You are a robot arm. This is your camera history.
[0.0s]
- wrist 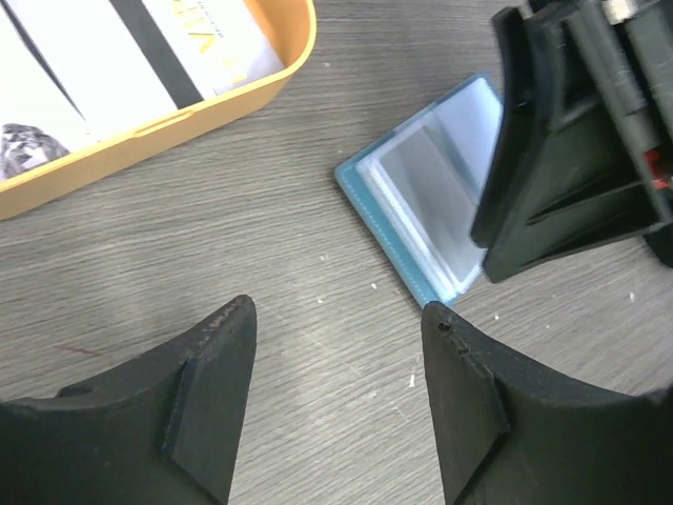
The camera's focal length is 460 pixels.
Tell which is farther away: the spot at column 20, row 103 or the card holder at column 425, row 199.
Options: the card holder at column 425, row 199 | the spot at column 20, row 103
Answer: the card holder at column 425, row 199
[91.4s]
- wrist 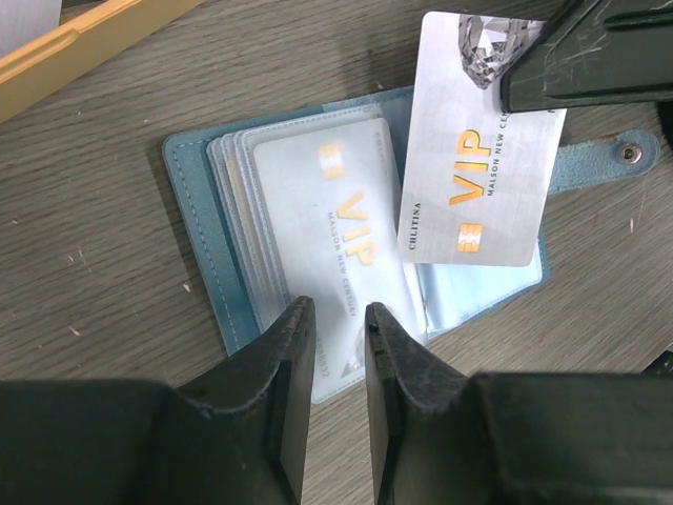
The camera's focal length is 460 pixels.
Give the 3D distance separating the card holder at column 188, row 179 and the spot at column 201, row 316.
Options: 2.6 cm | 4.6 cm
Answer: 4.6 cm
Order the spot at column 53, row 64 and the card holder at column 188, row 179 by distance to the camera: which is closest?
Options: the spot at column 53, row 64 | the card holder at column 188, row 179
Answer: the spot at column 53, row 64
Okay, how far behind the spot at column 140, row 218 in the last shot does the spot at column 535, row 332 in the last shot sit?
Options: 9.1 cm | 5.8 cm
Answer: 9.1 cm
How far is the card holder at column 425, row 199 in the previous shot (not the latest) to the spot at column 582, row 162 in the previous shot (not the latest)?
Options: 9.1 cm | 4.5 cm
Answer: 9.1 cm
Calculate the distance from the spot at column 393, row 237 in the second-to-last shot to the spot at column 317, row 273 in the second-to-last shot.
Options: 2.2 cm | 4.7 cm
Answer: 4.7 cm
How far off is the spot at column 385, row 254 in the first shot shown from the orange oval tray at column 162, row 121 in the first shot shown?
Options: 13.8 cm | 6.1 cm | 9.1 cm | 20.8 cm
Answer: 13.8 cm
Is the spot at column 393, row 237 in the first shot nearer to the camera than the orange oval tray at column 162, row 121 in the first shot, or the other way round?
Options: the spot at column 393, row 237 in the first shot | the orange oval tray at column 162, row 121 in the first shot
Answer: the orange oval tray at column 162, row 121 in the first shot
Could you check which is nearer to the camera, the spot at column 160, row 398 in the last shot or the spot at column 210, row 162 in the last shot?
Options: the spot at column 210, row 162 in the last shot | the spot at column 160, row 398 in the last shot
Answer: the spot at column 160, row 398 in the last shot
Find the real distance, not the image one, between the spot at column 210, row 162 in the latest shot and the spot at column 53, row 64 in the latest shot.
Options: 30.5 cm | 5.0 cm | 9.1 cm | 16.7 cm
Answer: 5.0 cm
